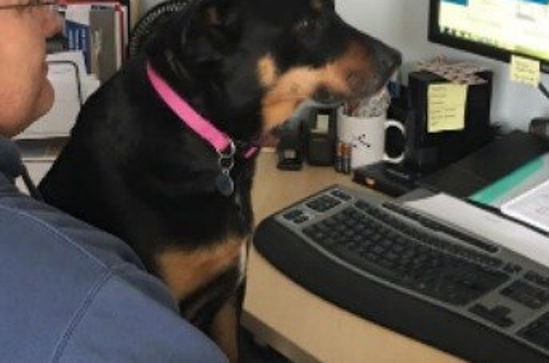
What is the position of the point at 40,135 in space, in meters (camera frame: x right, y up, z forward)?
(-0.54, 0.11, 2.10)

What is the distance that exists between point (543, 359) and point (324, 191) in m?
0.57

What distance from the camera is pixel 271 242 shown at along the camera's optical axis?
152cm

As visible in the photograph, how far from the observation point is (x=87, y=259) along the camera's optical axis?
78 centimetres

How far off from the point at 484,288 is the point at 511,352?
145mm

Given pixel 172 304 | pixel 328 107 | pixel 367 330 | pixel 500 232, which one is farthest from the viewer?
pixel 328 107

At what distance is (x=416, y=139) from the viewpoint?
176 cm

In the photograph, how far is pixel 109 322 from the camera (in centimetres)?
74

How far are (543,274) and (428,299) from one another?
0.18 metres

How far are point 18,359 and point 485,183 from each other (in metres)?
1.11

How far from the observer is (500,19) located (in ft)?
5.60

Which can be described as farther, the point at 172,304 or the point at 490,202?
the point at 490,202

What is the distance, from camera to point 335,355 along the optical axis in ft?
4.04

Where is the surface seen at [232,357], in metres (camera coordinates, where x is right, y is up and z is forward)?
(-0.07, -0.29, 1.52)

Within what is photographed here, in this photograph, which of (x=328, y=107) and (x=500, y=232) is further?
(x=328, y=107)

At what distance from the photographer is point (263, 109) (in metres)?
1.46

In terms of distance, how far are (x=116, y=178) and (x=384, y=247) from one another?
427 mm

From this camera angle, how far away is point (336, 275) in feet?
4.56

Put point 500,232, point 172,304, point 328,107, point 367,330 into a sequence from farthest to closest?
point 328,107 > point 500,232 > point 367,330 > point 172,304

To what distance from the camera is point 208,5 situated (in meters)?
1.38

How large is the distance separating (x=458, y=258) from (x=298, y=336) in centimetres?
28

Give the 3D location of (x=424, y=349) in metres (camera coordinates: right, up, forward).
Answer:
(0.20, -0.22, 1.23)
